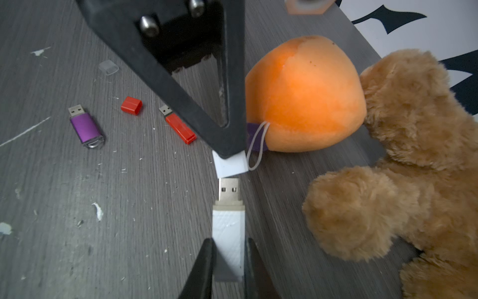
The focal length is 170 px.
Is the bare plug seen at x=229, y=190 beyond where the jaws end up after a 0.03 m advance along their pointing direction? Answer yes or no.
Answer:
no
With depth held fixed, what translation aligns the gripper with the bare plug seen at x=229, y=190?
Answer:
The gripper is lined up with the bare plug seen at x=229, y=190 once it moves 0.001 m to the left and 0.029 m up.
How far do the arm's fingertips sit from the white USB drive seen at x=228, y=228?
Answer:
Straight-line range from the fingertips to the white USB drive seen at x=228, y=228: 0.015 m.
